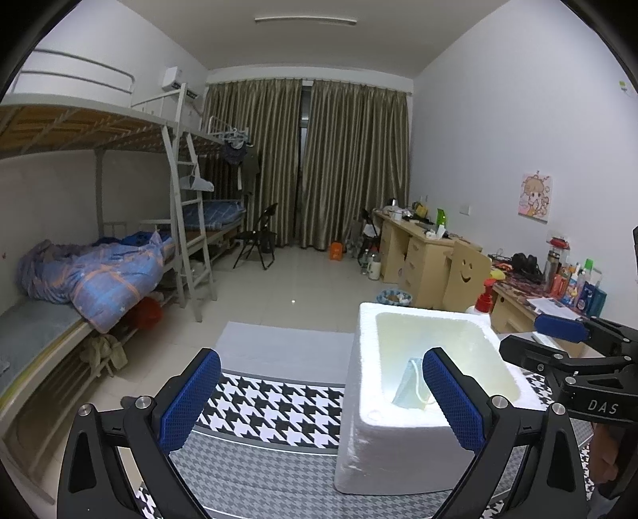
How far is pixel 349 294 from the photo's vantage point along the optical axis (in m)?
2.449

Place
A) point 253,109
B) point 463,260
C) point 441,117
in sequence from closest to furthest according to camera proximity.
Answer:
point 463,260 → point 441,117 → point 253,109

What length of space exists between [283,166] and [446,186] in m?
2.327

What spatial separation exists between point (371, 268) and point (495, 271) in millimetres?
1909

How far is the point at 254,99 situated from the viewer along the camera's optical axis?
2968 mm

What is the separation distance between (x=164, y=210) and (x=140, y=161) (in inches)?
32.69

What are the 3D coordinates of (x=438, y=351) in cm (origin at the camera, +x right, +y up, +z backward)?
(5.4, -3.4, -10.0)

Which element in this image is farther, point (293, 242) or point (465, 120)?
point (293, 242)

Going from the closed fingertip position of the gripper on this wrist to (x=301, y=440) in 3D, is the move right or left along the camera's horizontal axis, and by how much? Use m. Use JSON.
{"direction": "left", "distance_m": 0.025}

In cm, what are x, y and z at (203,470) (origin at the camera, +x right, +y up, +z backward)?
(-13.9, -22.8, -19.9)

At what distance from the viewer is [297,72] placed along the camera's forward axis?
2841 millimetres

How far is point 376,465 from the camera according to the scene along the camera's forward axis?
160 millimetres

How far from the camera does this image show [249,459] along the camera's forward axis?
231 mm

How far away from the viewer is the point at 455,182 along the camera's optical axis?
2173 mm

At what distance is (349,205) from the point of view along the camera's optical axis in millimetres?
3622

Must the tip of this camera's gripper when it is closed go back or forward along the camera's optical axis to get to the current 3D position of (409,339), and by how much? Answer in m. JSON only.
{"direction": "forward", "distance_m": 0.159}

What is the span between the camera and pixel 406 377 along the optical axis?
0.282 m

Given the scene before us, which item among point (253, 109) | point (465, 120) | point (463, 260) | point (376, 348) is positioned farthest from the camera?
point (253, 109)

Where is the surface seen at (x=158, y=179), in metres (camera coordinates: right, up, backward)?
(-2.058, 1.253, -2.430)

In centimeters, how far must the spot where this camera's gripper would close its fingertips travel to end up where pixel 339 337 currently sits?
38.1

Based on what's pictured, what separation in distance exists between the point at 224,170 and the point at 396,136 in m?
2.739

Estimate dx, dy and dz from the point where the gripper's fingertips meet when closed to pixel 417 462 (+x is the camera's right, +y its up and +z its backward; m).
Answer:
(0.082, -0.122, -0.024)

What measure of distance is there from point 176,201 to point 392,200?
113.99 inches

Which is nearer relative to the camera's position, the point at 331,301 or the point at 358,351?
the point at 358,351

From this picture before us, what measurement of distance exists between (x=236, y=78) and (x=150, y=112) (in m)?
1.728

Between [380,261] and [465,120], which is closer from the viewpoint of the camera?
[465,120]

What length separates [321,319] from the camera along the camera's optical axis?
196.0 centimetres
